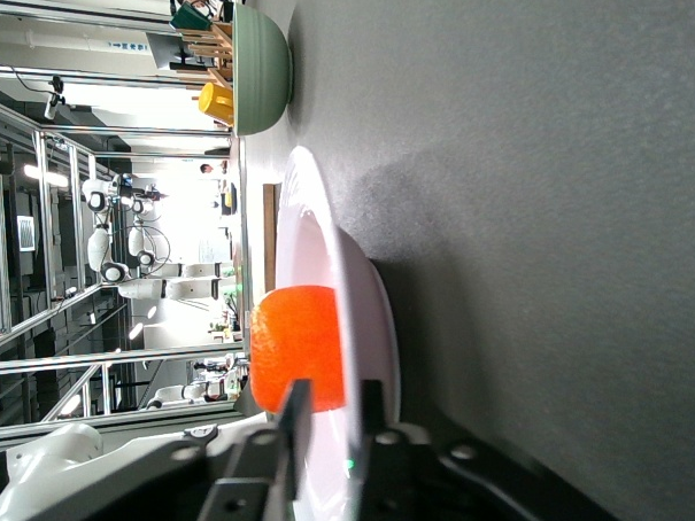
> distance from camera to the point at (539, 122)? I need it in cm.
About 10.4 cm
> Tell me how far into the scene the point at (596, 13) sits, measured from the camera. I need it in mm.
About 86 mm
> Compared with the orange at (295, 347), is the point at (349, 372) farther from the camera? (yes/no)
No
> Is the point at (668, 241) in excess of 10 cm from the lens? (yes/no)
No
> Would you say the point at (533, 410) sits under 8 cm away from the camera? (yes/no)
No
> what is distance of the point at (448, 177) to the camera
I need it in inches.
About 5.8 in
